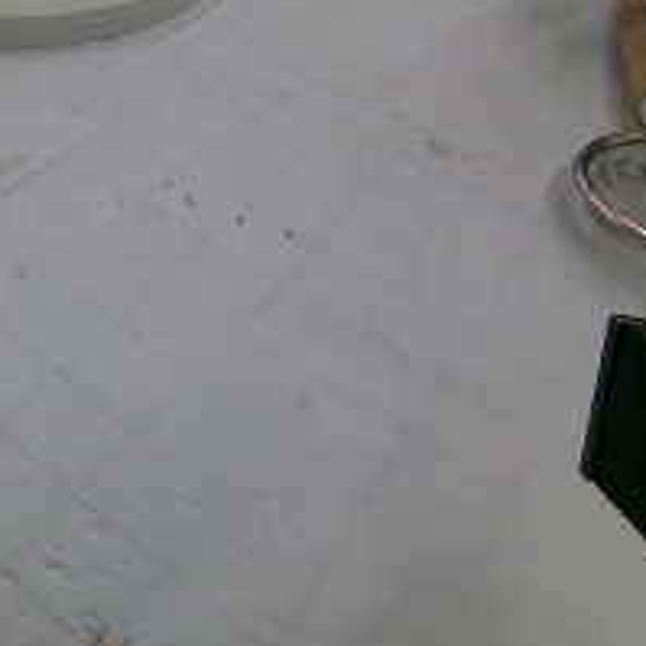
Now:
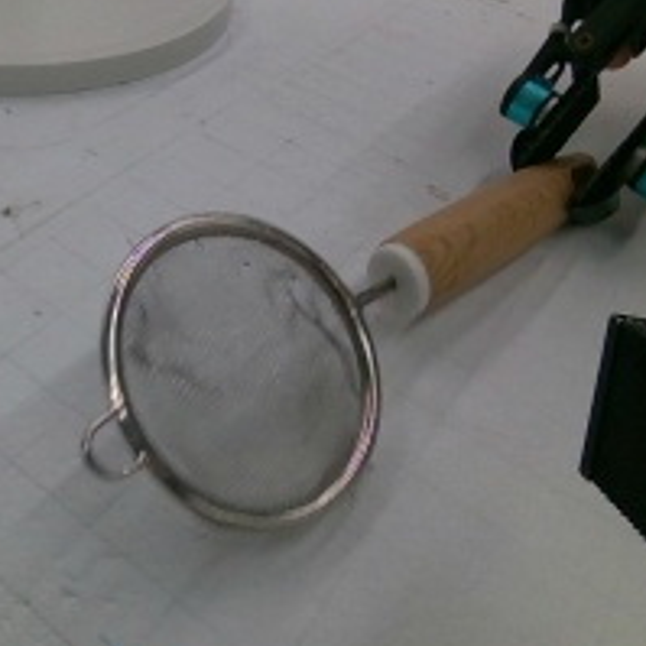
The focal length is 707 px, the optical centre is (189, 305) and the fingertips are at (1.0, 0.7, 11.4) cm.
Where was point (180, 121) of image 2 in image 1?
[169, 76]
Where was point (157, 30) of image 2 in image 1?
out of view
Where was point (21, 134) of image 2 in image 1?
[2, 90]
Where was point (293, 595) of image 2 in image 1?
[292, 565]
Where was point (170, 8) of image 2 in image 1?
out of view
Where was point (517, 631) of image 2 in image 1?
[527, 599]
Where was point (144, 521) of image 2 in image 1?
[134, 489]
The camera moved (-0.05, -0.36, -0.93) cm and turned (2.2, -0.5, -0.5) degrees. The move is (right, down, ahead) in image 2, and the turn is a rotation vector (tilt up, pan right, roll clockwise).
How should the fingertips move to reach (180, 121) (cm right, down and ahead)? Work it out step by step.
Match in image 1: (169, 76)
Lens distortion: small, but the point shifts too little to triangulate reliably
Estimated depth ≈ 26.8 cm
Right of the camera = (x - centre x) * depth / focal length = (180 - 189) * 26.8 / 707 = -0.3 cm
Down from the camera = (y - centre y) * depth / focal length = (121 - 305) * 26.8 / 707 = -7.0 cm
From the fingertips = (right, down, depth) - fingertips = (-0.3, -7.0, 26.8) - (1.0, 0.7, 11.4) = (-1.3, -7.7, 15.4) cm
Between the fingers? no
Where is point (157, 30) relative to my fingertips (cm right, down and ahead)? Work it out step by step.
Match in image 1: out of view, so can't triangulate
Estimated depth ≈ 29.2 cm
Right of the camera = (x - centre x) * depth / focal length = (157 - 189) * 29.2 / 707 = -1.3 cm
Down from the camera = (y - centre y) * depth / focal length = (30 - 305) * 29.2 / 707 = -11.4 cm
From the fingertips = (right, down, depth) - fingertips = (-1.3, -11.4, 29.2) - (1.0, 0.7, 11.4) = (-2.3, -12.1, 17.8) cm
Between the fingers? no
